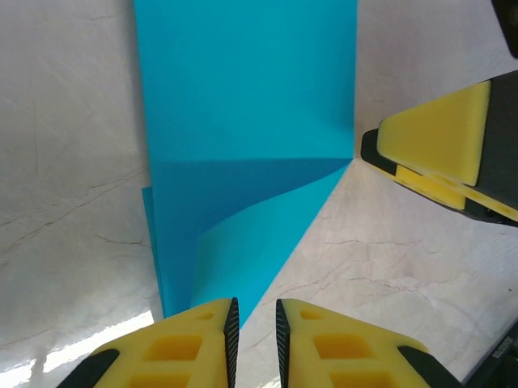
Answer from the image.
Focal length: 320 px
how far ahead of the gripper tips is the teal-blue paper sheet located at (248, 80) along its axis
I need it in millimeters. 83
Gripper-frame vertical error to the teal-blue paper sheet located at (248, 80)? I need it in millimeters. up by 56
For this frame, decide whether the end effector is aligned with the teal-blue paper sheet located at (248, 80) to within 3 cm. no
